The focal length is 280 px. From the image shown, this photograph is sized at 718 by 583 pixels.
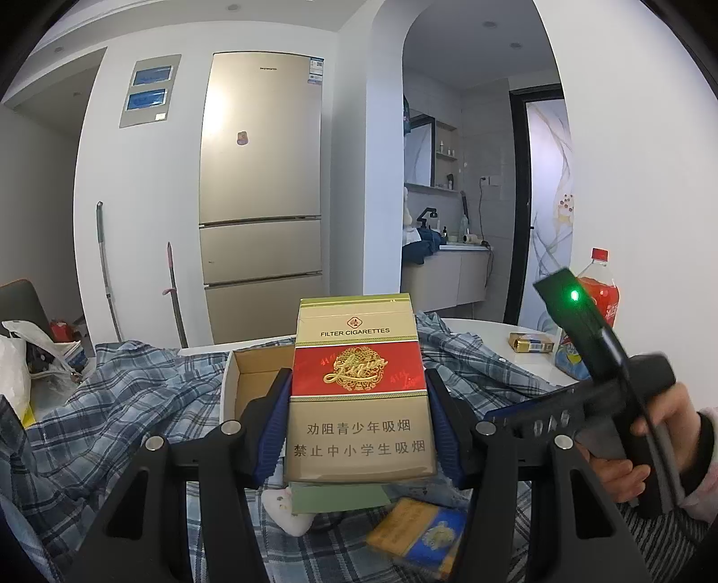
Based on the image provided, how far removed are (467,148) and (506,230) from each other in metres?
0.83

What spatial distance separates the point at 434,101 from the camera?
5.956 ft

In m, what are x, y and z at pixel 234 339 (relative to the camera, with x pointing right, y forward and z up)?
(-0.547, 1.123, -0.163)

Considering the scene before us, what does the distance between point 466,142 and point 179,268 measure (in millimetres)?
2430

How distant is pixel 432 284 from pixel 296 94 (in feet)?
4.28

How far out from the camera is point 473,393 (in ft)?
1.12

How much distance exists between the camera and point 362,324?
0.12 meters

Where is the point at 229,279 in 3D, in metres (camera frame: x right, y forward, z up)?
(-0.538, 1.051, 0.097)

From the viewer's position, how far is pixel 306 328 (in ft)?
0.41

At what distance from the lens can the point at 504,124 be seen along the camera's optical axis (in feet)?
5.40

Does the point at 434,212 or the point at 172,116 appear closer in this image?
the point at 172,116

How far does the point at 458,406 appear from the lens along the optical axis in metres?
0.09

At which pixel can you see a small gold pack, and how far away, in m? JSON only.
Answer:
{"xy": [530, 344], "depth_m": 0.450}

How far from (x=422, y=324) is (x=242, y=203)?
86.3cm

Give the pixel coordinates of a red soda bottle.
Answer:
[601, 291]

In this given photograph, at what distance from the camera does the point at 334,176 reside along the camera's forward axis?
1.60 meters

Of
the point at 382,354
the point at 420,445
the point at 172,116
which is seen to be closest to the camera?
the point at 420,445

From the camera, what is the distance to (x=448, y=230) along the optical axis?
7.167 feet
